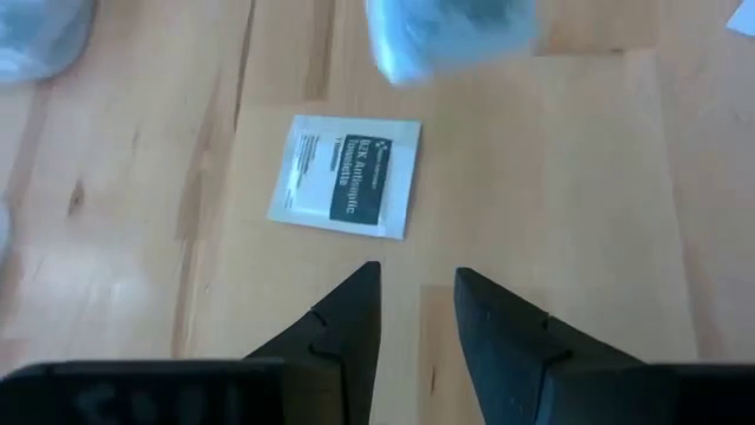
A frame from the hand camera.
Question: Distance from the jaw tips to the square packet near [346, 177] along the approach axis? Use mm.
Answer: I'd say 57 mm.

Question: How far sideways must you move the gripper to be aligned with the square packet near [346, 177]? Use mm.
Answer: That's 25 mm left.

